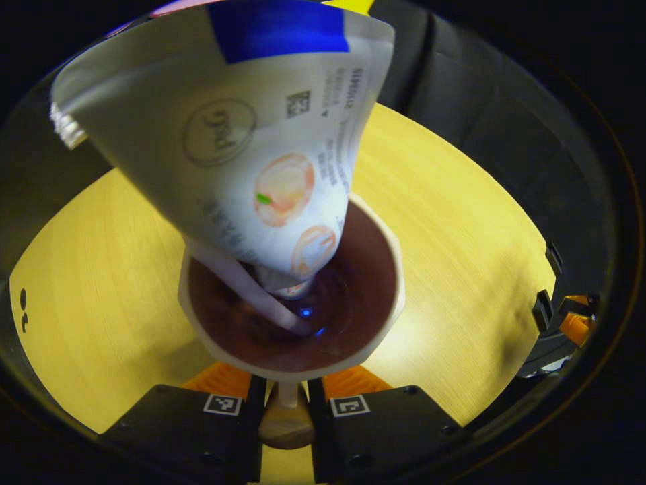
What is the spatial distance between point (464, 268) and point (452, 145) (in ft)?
1.18

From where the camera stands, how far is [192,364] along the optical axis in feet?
0.46

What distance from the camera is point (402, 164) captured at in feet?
1.02

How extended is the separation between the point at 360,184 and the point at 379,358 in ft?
0.75

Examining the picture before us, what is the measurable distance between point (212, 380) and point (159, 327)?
132 millimetres

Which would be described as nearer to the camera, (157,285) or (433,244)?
(157,285)

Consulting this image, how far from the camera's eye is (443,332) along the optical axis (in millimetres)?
193

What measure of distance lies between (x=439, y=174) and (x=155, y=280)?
0.44 m

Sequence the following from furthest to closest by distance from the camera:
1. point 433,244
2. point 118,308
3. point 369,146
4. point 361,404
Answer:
point 369,146 > point 433,244 > point 118,308 > point 361,404

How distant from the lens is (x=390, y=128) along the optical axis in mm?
371

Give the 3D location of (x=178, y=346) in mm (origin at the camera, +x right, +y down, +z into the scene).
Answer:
(-129, 111, 144)

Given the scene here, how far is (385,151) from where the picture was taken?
12.66 inches

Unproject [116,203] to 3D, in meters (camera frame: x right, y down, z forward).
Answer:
(-0.290, -0.068, 0.197)

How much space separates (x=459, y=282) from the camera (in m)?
0.23

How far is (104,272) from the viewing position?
153 millimetres

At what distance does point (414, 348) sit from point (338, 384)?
14.3 centimetres

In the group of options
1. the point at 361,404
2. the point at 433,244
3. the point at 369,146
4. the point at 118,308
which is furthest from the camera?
the point at 369,146

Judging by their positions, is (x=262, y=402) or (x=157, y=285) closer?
(x=262, y=402)

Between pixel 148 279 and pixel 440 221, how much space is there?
14.36 inches

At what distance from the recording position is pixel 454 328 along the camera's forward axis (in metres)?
0.20

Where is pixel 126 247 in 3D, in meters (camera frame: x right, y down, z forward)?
(-0.228, 0.005, 0.175)

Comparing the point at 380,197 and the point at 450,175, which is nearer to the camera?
the point at 380,197

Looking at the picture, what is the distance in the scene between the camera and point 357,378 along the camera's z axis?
3.27 inches
